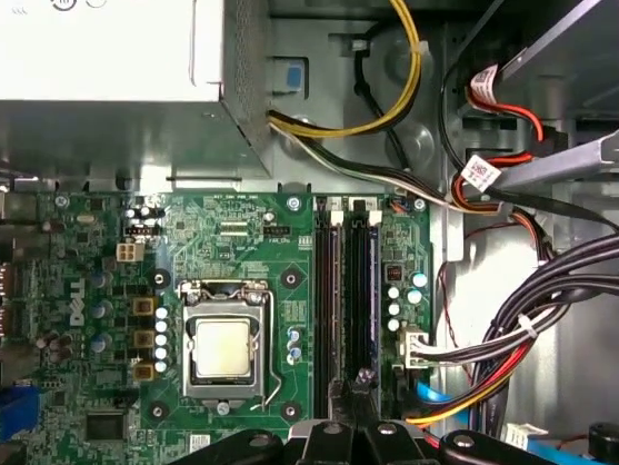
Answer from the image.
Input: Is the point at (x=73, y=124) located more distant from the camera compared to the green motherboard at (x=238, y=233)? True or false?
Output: False
